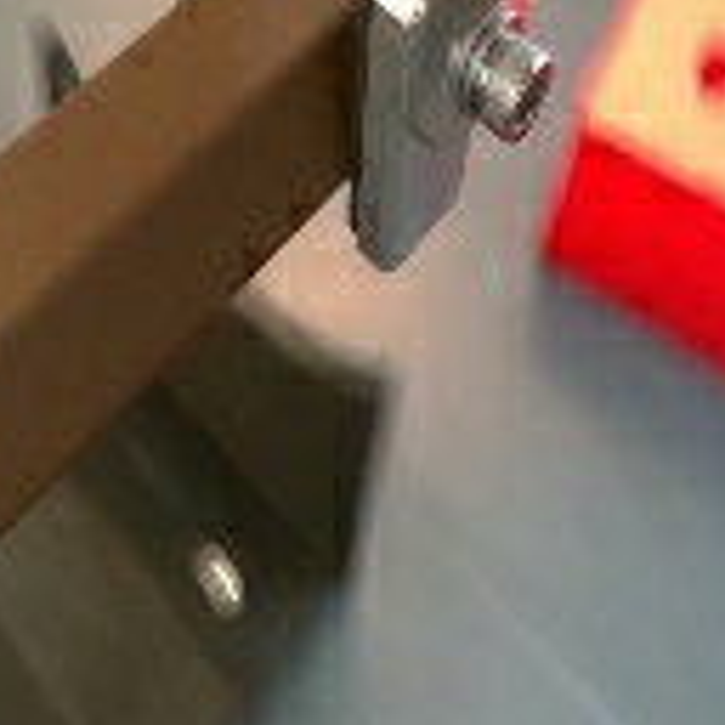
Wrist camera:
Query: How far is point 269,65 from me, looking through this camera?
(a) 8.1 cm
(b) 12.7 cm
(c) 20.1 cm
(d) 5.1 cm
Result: (b) 12.7 cm
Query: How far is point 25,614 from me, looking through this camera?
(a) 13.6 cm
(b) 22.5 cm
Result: (b) 22.5 cm
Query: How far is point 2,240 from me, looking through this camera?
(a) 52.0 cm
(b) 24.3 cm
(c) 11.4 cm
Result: (c) 11.4 cm
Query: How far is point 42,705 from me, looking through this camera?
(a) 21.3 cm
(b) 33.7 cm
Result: (a) 21.3 cm
